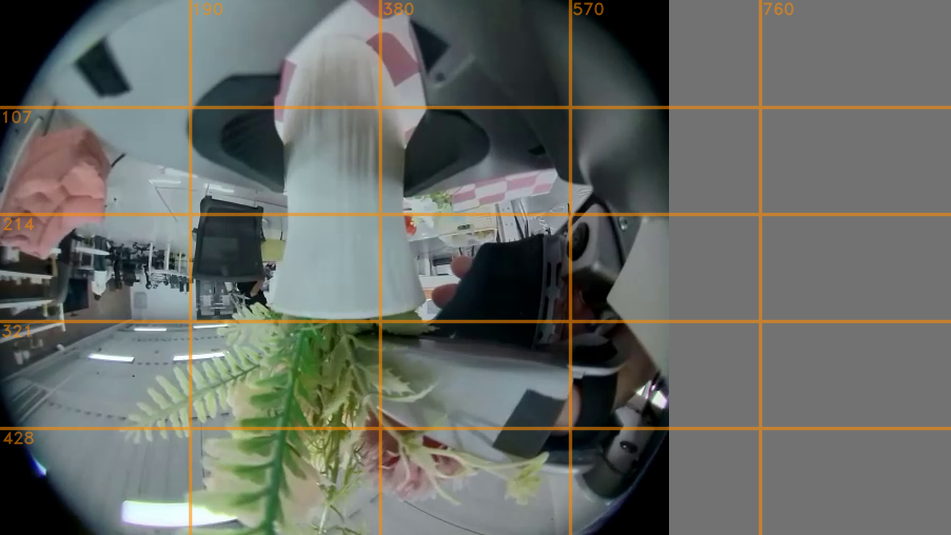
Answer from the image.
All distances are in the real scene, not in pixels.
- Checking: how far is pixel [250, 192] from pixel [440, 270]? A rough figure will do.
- Roughly 6276 mm.
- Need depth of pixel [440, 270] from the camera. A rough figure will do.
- Roughly 5309 mm.
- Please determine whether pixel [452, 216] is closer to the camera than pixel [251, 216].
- Yes.
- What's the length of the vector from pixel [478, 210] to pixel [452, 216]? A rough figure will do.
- Roughly 119 mm.
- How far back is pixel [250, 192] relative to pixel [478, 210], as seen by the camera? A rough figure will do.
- Roughly 1062 mm.
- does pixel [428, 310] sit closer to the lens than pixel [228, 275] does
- No.
